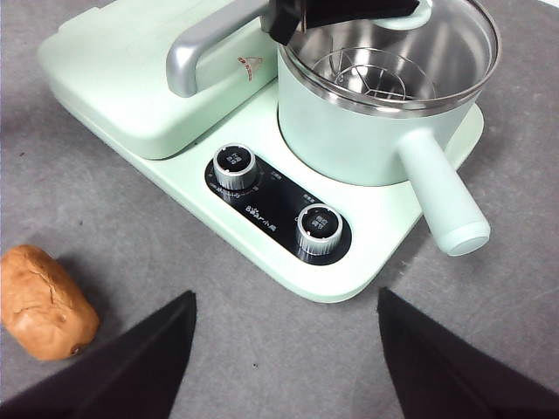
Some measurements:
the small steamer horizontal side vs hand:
Right
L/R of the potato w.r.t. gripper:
Left
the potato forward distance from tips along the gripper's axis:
13 cm
